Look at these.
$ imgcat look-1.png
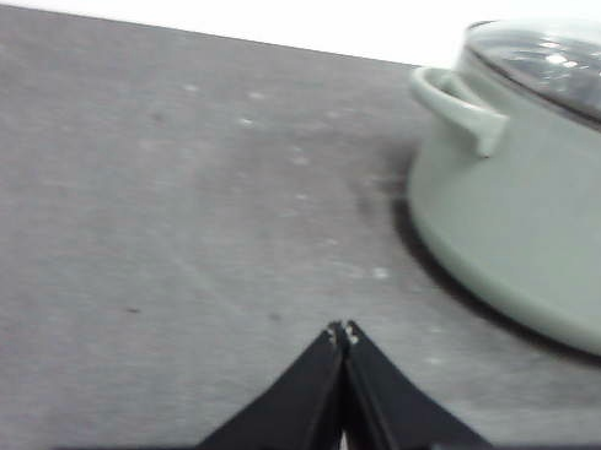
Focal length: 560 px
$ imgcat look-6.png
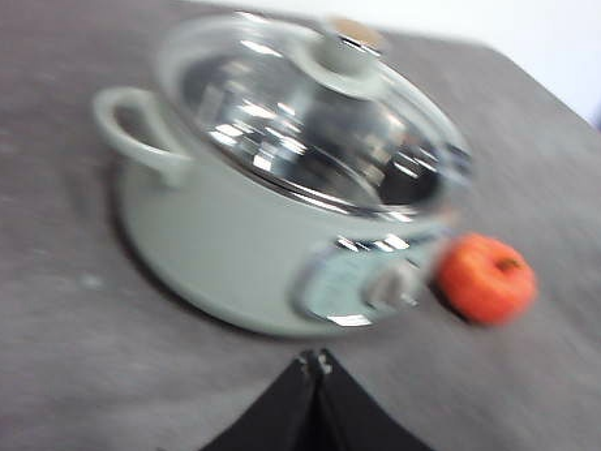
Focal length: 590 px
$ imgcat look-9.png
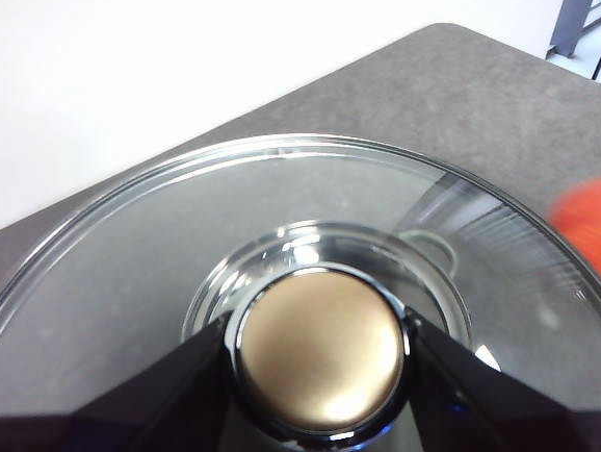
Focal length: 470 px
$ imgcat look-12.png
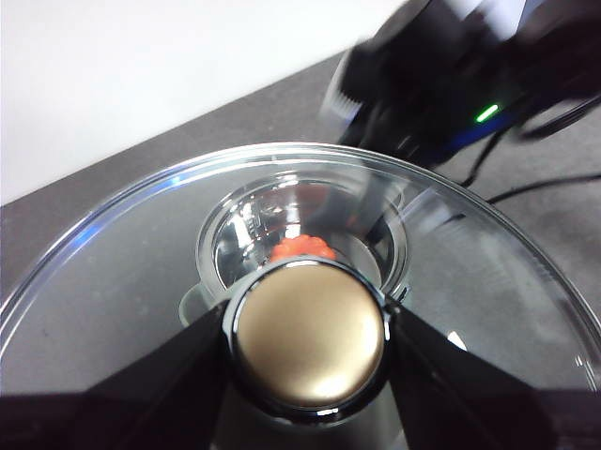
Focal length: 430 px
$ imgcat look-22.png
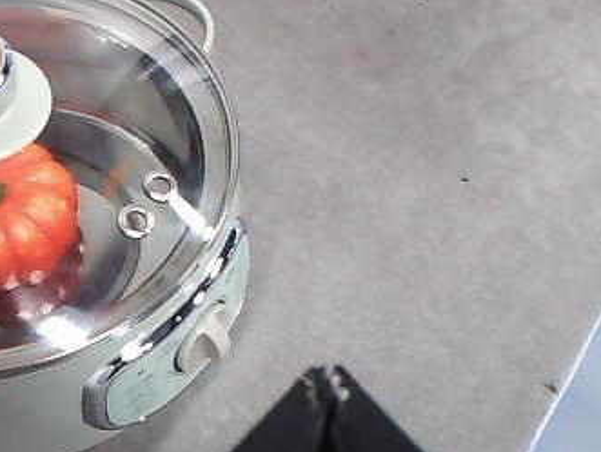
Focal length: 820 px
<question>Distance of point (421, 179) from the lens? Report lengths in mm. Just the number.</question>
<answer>590</answer>
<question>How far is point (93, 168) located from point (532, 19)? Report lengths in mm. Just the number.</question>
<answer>394</answer>
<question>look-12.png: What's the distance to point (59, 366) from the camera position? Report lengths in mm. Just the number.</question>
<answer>545</answer>
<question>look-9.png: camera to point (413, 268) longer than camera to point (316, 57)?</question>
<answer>No</answer>
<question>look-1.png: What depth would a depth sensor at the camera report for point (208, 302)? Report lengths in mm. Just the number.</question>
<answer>315</answer>
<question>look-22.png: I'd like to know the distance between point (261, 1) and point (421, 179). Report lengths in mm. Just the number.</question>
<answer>205</answer>
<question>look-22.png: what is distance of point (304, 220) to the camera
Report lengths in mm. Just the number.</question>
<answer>562</answer>
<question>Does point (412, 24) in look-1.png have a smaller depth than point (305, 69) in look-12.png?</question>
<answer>Yes</answer>
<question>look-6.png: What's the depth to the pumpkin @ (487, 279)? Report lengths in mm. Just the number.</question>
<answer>498</answer>
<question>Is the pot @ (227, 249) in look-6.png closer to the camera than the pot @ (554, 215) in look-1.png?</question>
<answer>No</answer>
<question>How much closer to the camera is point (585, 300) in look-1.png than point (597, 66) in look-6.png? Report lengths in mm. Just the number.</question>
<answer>1168</answer>
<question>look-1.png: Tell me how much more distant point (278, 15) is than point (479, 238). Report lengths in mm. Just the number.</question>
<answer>434</answer>
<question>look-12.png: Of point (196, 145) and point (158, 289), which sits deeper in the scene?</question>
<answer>point (196, 145)</answer>
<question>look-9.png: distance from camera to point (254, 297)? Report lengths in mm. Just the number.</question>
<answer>114</answer>
